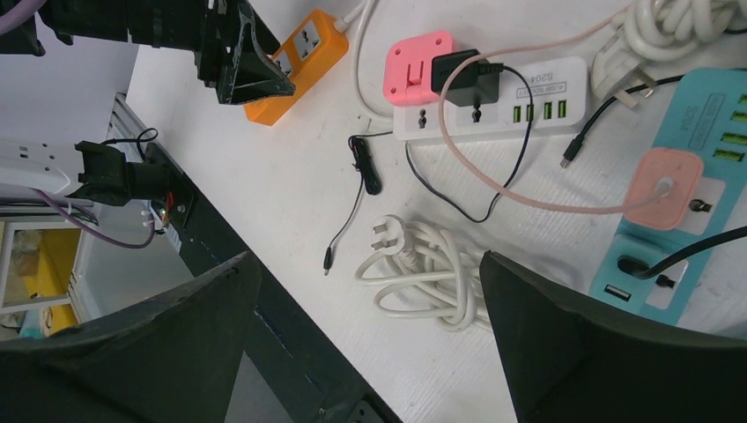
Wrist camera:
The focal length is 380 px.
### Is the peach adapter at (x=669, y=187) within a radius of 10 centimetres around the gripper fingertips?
No.

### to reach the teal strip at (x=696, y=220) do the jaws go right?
Yes.

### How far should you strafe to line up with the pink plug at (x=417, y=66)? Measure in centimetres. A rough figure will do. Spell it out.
Four centimetres to the right.

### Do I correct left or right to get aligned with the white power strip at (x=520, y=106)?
Right.

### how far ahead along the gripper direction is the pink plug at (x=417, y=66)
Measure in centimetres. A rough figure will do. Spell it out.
Twenty-two centimetres.

